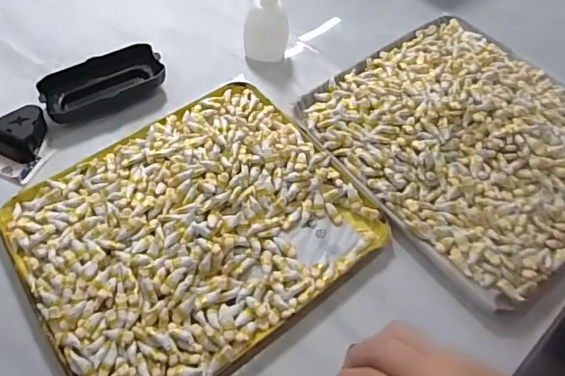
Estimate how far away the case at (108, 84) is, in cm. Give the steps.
Edge pixels: (44, 106), (161, 62)
Real span ≈ 11.9 cm
Apparent span = √((161 − 44)² + (106 − 62)²) = 125 px
Focal length ≈ 490 px
Depth = focal length × real span ÷ apparent span = 490 × 11.9 ÷ 125 = 46.6 cm
